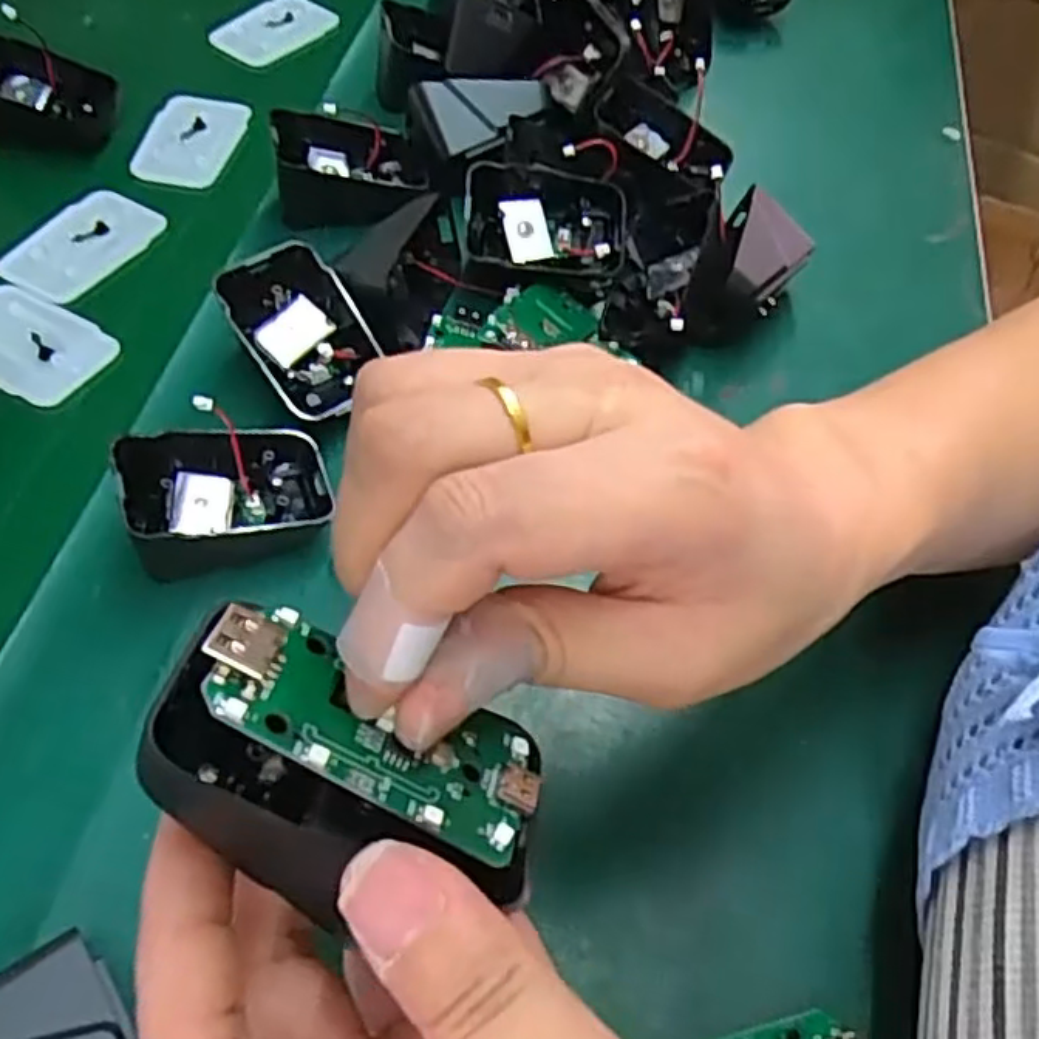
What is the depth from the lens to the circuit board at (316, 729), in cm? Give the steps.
Edge pixels: (202, 641), (536, 812)
Real size across the view ≈ 6.7 cm
Size in the image = √((536 − 202)² + (812 − 641)²) = 375 px
Focal length ≈ 920 px
Distance from the camera = focal length × real size / size in the image = 920 × 6.7 / 375 = 16.4 cm
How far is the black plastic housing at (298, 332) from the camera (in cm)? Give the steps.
Edge pixels: (253, 256), (348, 413)
Real size across the view ≈ 7.1 cm
Size in the image = √((348 − 253)² + (413 − 256)²) = 184 px
Distance from the camera = focal length × real size / size in the image = 920 × 7.1 / 184 = 35.5 cm
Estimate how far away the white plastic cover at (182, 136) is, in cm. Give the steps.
Edge pixels: (130, 172), (251, 110)
Real size across the view ≈ 6.8 cm
Size in the image = √((251 − 130)² + (172 − 110)²) = 136 px
Distance from the camera = focal length × real size / size in the image = 920 × 6.8 / 136 = 46.0 cm
